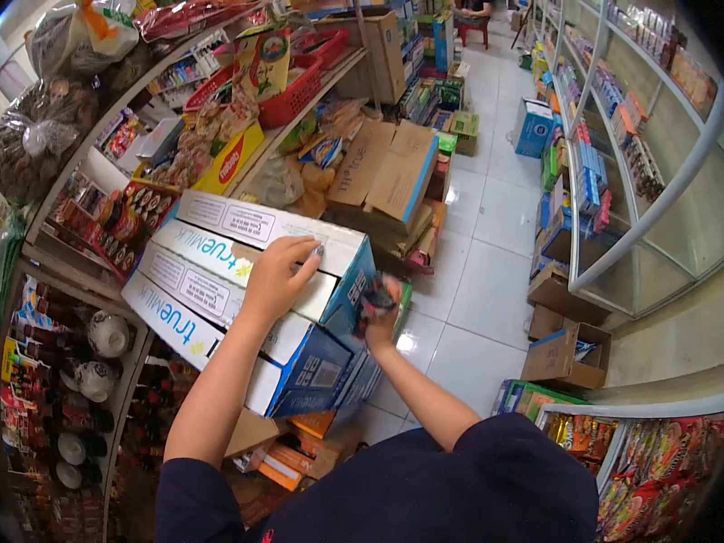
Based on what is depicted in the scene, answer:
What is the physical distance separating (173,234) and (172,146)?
43.9 cm

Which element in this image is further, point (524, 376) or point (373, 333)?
point (524, 376)

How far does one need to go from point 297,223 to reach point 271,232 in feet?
0.151

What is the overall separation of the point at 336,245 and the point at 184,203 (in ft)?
1.142

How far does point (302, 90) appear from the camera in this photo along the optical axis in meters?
0.648

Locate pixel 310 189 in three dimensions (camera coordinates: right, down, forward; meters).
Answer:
(-0.186, -0.303, 0.983)

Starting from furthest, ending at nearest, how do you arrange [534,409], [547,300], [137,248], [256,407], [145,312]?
[547,300] → [534,409] → [137,248] → [145,312] → [256,407]

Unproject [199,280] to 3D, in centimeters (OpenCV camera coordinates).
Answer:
(-24.6, 1.4, 37.3)

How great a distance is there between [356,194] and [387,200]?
0.381 ft

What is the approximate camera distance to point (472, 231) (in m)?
1.428

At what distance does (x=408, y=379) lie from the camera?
406 mm

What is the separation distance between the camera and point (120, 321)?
423mm

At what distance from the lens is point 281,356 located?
1.034 ft

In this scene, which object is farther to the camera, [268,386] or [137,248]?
[137,248]

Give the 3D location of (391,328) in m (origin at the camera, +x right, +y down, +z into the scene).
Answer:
(0.047, 0.091, 0.434)

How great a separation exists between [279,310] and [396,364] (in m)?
0.218

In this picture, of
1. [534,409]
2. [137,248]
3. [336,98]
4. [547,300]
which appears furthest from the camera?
[336,98]

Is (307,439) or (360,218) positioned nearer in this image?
(307,439)

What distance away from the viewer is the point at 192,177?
19.98 inches

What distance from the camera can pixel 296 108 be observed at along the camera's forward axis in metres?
0.673

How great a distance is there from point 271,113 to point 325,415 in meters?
0.920

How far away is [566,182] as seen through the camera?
104.2cm

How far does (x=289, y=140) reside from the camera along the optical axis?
0.984 metres
